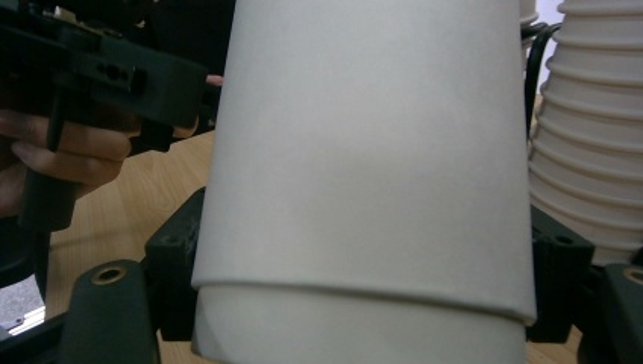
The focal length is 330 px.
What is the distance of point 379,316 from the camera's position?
0.051 m

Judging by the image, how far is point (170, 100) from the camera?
11.0 cm

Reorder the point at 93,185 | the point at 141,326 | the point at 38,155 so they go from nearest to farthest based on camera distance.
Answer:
the point at 141,326 < the point at 38,155 < the point at 93,185

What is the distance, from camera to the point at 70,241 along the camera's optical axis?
28.9cm

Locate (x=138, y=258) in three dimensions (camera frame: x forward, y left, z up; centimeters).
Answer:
(25.6, 14.2, -6.0)

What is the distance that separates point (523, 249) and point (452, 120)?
0.093ft

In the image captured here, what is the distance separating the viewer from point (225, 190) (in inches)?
2.53

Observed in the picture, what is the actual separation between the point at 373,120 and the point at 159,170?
0.392m

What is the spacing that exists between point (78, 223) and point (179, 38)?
963 millimetres

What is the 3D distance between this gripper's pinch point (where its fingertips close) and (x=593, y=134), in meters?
0.136

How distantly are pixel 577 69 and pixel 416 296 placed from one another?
169 mm

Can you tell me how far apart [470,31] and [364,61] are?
0.071 ft

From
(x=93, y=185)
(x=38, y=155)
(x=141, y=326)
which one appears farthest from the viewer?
(x=93, y=185)

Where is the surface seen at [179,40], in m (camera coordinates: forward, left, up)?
(1.093, 0.470, 0.472)

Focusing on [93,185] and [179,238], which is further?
[93,185]

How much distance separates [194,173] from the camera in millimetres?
373

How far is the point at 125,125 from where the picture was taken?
0.606 ft

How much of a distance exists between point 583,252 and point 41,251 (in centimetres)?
37.1

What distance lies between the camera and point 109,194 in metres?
0.355

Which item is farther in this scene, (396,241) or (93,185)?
(93,185)

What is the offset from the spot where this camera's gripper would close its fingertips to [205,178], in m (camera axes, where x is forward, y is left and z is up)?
(0.249, 0.135, 0.010)

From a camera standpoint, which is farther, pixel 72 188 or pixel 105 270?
pixel 72 188

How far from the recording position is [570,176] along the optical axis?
175mm

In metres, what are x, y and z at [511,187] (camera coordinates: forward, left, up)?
(0.061, -0.036, -0.001)

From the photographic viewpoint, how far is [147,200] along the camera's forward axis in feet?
1.097

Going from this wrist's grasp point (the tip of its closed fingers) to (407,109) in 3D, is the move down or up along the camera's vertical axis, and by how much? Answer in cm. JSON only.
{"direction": "up", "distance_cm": 1.9}

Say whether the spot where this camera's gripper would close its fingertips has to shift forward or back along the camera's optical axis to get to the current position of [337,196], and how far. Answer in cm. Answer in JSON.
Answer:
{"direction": "back", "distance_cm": 5.8}
